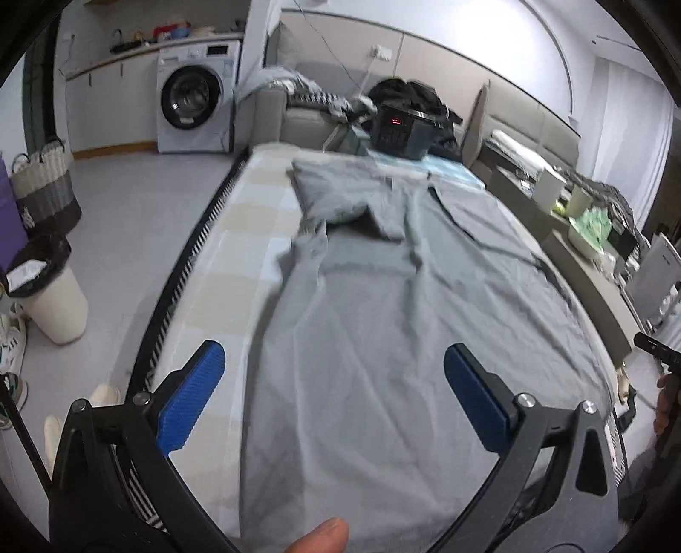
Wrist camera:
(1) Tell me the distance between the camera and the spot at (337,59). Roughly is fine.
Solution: 188 centimetres
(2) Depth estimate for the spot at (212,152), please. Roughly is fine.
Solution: 183 centimetres
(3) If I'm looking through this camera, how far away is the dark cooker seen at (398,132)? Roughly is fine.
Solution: 104 centimetres
